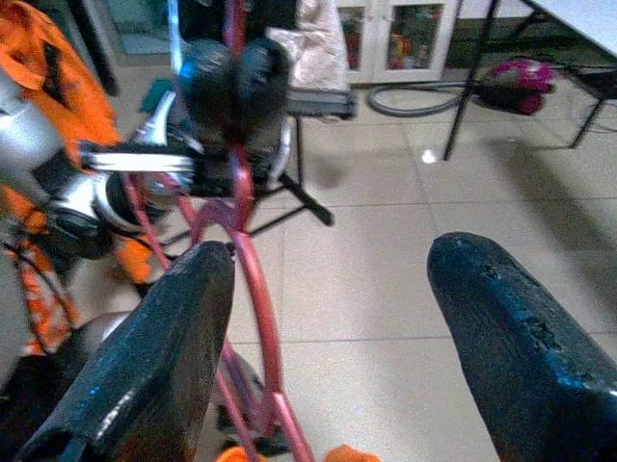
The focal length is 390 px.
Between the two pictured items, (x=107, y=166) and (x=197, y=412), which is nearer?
(x=197, y=412)

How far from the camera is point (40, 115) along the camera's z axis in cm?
33.4

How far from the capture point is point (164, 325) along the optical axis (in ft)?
0.213

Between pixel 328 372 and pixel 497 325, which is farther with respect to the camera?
pixel 328 372

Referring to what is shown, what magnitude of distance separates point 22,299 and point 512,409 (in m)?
0.354

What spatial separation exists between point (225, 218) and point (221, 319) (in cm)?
5.4

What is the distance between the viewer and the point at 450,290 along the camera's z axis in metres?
0.089

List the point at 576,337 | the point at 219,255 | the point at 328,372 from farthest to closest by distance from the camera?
the point at 328,372 > the point at 219,255 > the point at 576,337

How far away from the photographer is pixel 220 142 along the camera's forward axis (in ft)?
0.427

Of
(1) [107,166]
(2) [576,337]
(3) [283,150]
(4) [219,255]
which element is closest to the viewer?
(2) [576,337]

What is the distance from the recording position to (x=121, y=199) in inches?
13.01

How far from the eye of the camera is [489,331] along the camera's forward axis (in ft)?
0.238

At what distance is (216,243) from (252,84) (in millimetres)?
48

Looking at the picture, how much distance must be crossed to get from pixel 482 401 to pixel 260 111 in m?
0.094

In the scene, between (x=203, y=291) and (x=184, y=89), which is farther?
(x=184, y=89)

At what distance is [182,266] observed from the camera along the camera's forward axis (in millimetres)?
82

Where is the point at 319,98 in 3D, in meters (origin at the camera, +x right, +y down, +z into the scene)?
(0.005, -0.063, 0.185)

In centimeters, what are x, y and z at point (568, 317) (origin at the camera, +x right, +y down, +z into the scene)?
(4.4, 1.5, 6.5)

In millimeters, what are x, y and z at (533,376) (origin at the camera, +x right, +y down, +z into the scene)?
(36, 23, 61)

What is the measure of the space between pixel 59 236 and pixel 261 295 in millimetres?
306

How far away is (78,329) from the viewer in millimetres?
437

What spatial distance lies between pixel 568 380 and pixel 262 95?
98 mm

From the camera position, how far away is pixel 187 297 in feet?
0.237
